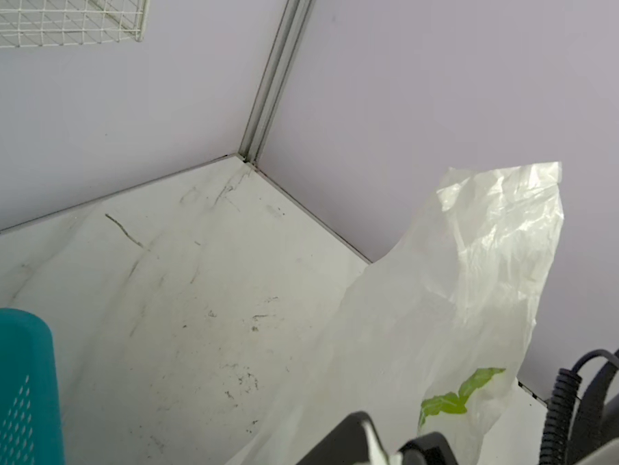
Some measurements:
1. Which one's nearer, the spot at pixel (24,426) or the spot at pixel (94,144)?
spot at pixel (24,426)
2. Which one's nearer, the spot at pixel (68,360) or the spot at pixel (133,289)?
spot at pixel (68,360)
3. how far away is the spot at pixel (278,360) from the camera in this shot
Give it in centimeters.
60.8
